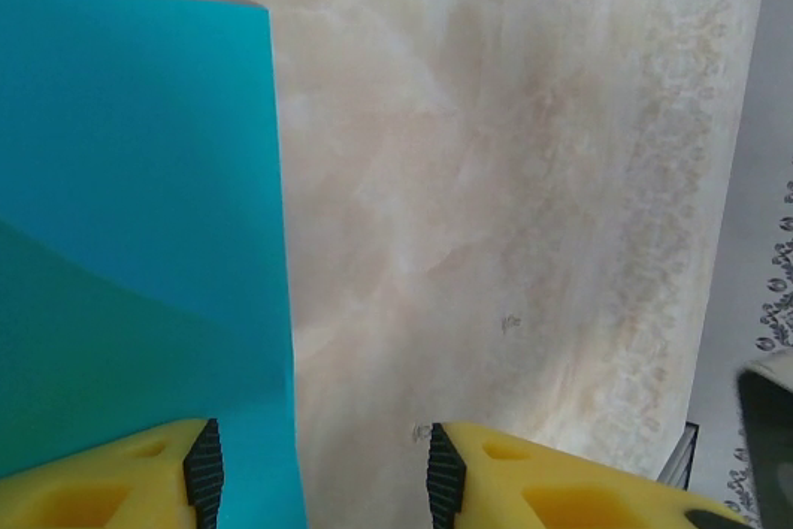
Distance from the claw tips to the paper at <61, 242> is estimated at 0.051 m.
